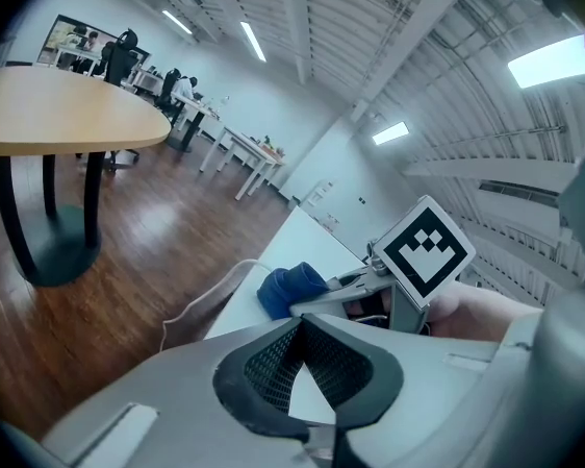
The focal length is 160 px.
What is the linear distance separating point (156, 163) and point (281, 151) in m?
2.638

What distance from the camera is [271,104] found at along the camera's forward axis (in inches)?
118.95

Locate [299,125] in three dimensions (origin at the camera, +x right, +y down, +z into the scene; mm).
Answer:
(150, -2500, 3182)

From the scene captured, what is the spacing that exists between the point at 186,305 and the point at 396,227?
1041 millimetres

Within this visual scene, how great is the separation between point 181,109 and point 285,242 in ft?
10.200

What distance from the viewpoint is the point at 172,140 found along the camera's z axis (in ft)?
6.799

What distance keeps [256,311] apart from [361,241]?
164.86 inches

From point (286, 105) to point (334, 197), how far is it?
2.463 metres

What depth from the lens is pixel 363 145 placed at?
10.399ft

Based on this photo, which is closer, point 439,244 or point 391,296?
point 439,244

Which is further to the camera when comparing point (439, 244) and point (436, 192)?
point (436, 192)

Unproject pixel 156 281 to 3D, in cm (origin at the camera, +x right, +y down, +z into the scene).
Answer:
(-78.7, 28.1, 72.8)

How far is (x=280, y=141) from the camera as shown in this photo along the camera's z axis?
3332 millimetres

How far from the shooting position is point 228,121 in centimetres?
318.0

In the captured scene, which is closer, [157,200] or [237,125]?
[157,200]

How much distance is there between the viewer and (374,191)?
3.515 meters

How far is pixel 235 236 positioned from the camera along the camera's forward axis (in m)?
1.559

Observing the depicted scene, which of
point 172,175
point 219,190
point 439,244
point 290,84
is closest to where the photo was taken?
point 439,244

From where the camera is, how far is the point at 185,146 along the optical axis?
7.121ft

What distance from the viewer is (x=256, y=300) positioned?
0.205 meters

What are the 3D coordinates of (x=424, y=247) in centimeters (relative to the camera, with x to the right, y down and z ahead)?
(10.3, 1.1, 10.2)

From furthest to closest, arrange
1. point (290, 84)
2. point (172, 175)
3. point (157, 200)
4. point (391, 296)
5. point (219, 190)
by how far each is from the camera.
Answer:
point (290, 84) > point (219, 190) > point (172, 175) > point (157, 200) > point (391, 296)

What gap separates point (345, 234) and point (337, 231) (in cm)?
20.2
